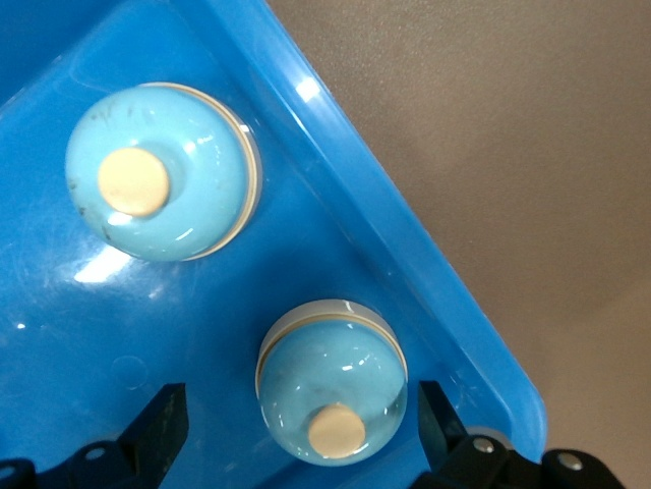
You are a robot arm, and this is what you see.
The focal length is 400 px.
1. Ignoring left-right and up-down, how far ahead of the fingers along the gripper's pointing direction is the tray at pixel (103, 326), in mm? Number only.
9
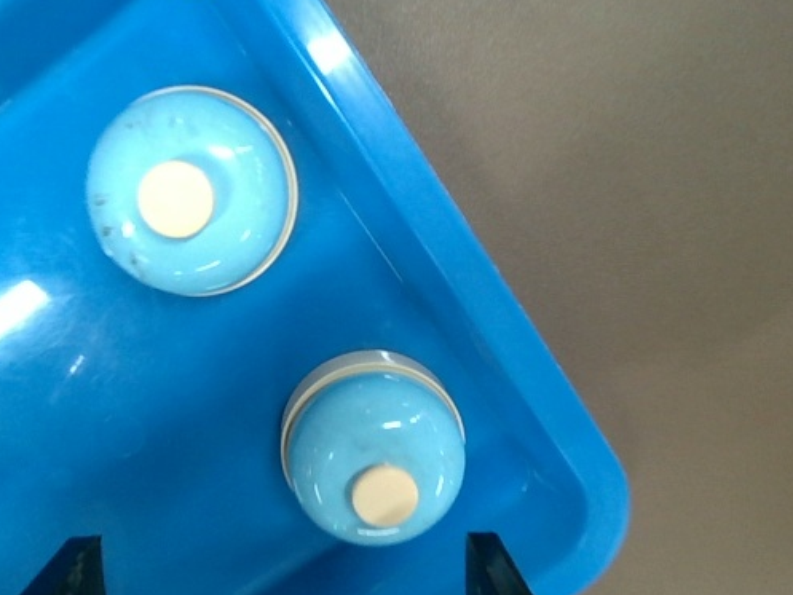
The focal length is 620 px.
2. Ignoring left-right and up-down, how far ahead of the fingers along the gripper's pointing direction is the tray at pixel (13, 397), in mm? Number only.
59
